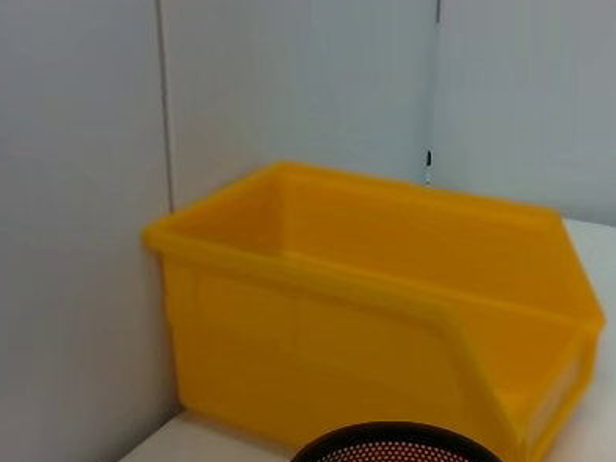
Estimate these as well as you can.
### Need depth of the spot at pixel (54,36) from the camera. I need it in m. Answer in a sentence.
Along the camera's viewing axis, the spot at pixel (54,36) is 0.431 m out.

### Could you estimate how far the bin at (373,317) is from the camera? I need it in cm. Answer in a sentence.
Measured from the camera, the bin at (373,317) is 45.4 cm away.

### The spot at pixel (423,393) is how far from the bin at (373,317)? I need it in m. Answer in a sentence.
Going straight from the bin at (373,317) to the spot at pixel (423,393) covers 0.044 m.

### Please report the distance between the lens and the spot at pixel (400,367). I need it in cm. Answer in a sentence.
Measured from the camera, the spot at pixel (400,367) is 45.7 cm away.

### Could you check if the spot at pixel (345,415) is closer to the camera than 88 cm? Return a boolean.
True

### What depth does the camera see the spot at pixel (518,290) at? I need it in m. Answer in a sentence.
The estimated depth of the spot at pixel (518,290) from the camera is 0.551 m.

